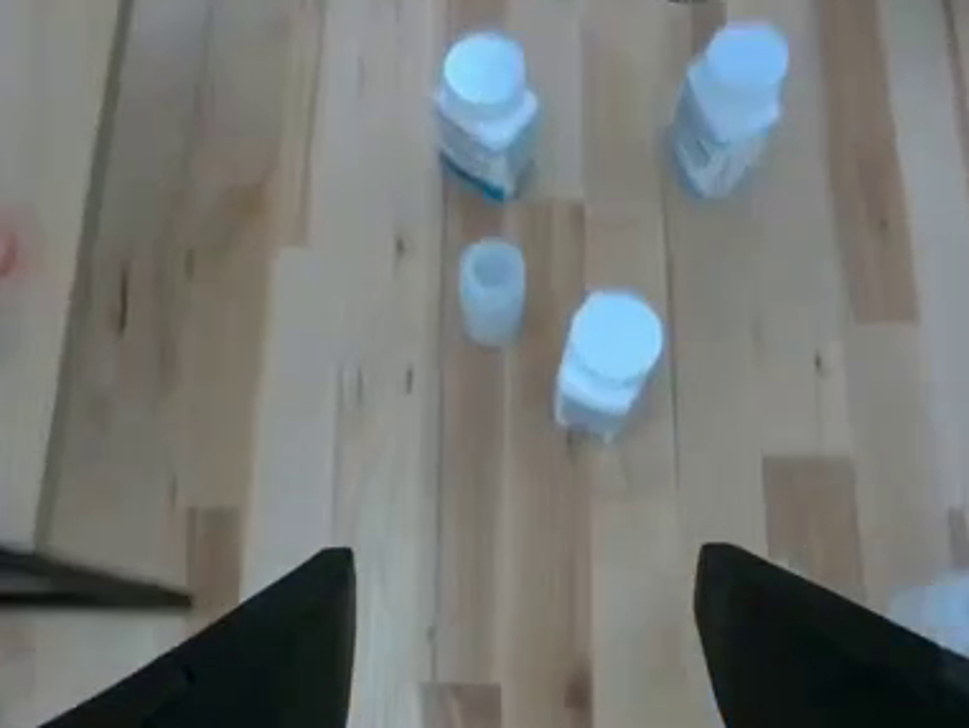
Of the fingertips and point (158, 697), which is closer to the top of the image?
The fingertips are nearer the top of the image than point (158, 697).
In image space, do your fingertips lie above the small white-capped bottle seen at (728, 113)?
No.
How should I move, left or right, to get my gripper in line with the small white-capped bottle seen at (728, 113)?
Right, judging by the image.
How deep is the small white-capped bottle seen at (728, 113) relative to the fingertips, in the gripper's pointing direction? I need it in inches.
13.2 inches forward.
